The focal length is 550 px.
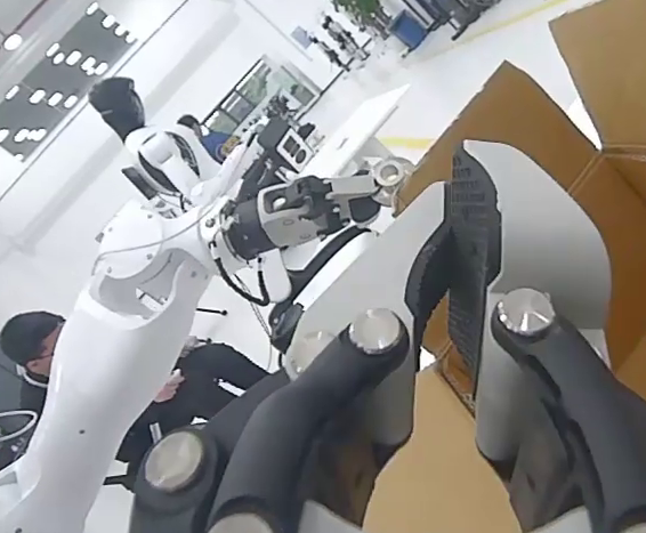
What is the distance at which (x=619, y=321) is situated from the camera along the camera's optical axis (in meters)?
0.462

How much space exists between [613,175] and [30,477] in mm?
569

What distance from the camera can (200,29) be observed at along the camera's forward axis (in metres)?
8.071

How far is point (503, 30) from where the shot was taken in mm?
4185

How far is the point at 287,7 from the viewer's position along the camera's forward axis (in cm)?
792.5

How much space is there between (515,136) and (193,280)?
355 millimetres

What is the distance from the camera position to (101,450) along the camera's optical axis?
0.577 metres

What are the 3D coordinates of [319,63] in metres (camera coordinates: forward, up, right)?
(7.898, 2.886, -0.144)

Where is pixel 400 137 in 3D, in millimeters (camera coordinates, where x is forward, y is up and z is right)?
(4588, 1064, 596)

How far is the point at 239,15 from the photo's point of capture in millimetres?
8068

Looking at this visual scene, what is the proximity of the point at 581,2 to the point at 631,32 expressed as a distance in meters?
3.447

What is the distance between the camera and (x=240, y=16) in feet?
26.463

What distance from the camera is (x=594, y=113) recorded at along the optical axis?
40.8 cm

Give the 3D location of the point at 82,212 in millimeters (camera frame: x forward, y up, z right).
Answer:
(8215, 736, -3178)

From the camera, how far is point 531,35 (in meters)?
3.469
